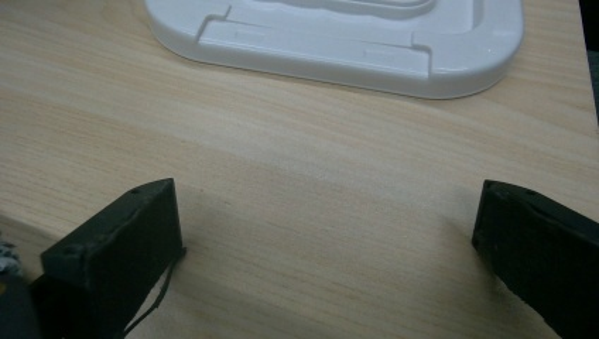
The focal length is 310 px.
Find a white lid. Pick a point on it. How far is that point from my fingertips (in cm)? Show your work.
Where the fingertips would meet: at (323, 187), depth ≈ 11.2 cm
White lid: at (339, 38), depth ≈ 12.6 cm
Forward = object depth - fingertip depth = 12.6 - 11.2 = 1.4 cm
Right of the fingertips ≈ 0.8 cm
Down from the fingertips ≈ -6.0 cm
Straight-line distance = √(forward² + right² + down²) = √(1.4² + 0.8² + (-6.0)²) = 6.2 cm
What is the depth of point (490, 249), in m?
0.079
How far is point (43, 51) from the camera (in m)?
0.137
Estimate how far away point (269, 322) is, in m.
0.087
